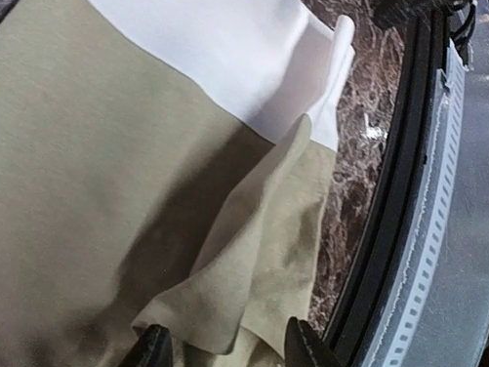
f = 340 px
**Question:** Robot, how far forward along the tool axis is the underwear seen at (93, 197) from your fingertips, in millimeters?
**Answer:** 27 millimeters.

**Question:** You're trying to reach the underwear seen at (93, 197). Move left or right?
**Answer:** Left.

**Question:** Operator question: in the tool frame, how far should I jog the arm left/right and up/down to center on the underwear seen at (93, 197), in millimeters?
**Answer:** Left 44 millimeters and up 34 millimeters.

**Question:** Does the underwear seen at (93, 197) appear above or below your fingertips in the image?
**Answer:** Above.

